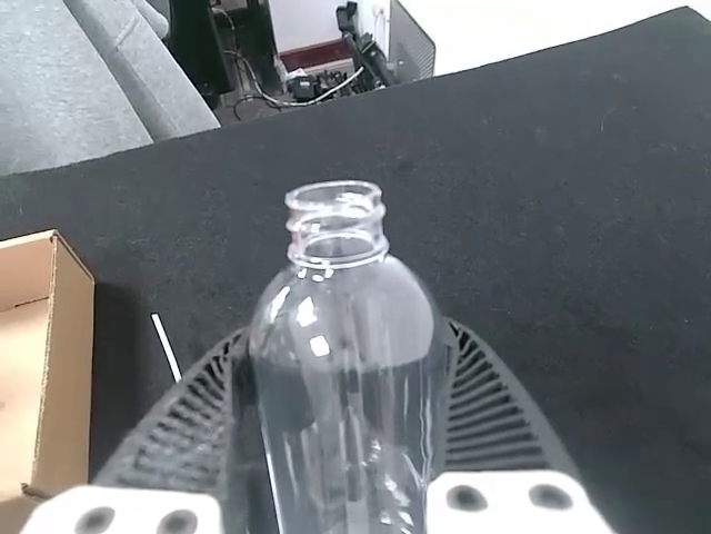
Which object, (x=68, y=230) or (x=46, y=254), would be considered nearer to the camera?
(x=46, y=254)

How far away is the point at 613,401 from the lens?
9.58 inches

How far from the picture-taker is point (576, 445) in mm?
234

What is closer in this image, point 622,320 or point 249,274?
point 622,320

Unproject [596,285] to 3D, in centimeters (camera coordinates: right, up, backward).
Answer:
(13.7, -1.3, -28.1)

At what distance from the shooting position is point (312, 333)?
10.5cm

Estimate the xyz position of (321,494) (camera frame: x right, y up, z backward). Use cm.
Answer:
(-0.6, -5.1, -11.1)

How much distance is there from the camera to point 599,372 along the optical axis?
0.253 metres

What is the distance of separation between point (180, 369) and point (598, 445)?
8.56 inches

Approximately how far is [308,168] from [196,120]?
1.102 feet

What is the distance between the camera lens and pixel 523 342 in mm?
267

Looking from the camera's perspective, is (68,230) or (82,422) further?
(68,230)

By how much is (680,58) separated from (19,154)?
644mm

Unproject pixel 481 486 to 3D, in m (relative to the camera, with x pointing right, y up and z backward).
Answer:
(0.020, -0.034, -0.077)

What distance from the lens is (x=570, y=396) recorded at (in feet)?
0.812

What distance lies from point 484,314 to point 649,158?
163mm

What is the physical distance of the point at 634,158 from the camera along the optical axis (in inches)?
13.07

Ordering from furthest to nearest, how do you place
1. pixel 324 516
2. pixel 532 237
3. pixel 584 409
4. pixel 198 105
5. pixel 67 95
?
pixel 198 105 → pixel 67 95 → pixel 532 237 → pixel 584 409 → pixel 324 516

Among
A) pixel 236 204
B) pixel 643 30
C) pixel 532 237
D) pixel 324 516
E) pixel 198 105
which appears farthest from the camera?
pixel 198 105

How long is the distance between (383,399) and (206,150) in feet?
1.102

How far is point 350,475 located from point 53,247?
0.271 metres

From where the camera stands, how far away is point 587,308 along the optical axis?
273 mm

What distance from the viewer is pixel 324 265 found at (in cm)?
10.6
